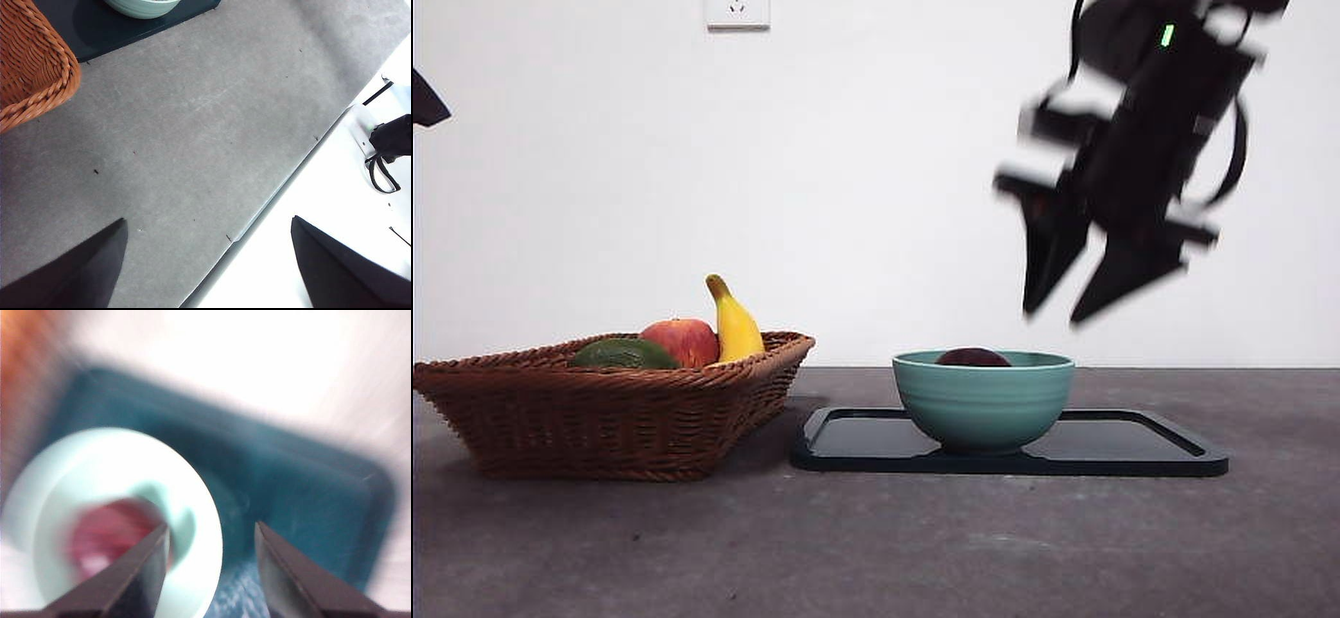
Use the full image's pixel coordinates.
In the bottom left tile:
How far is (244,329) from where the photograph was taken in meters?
0.21

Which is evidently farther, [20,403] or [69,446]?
[20,403]

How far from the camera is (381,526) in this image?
18.0 cm

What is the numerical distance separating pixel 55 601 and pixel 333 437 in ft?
0.59

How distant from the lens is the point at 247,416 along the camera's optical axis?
206 mm

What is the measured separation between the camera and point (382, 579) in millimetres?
181

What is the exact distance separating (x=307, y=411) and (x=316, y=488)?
53mm

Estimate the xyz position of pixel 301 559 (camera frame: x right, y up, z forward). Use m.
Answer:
(0.028, -0.030, 0.089)

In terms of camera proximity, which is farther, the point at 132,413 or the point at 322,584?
the point at 132,413

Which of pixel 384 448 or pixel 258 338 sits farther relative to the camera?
pixel 258 338

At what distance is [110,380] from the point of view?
0.23m

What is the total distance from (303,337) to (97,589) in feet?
0.67

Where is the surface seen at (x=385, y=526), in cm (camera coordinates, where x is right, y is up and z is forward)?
(10.8, -3.9, 18.0)

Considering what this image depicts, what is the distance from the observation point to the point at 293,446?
0.645ft

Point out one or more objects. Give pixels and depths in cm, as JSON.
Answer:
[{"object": "bowl", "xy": [198, 522], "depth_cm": 18.4}, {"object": "plum", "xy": [106, 537], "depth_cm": 17.6}]

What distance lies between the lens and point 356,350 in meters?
0.20

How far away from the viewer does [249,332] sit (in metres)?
0.21

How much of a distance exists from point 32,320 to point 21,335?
16mm
